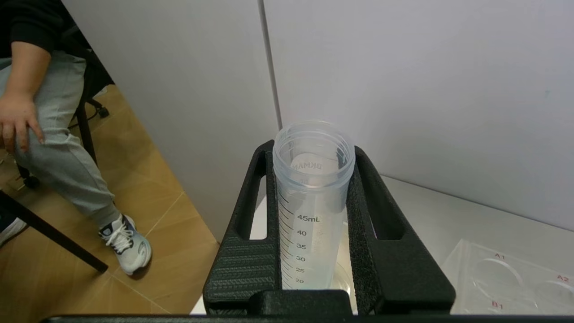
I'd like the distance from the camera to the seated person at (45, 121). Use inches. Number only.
36.6

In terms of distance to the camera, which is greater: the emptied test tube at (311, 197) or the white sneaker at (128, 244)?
white sneaker

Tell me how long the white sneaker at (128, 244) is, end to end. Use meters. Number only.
0.227

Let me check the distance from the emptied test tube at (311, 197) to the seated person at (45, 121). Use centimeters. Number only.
114.5

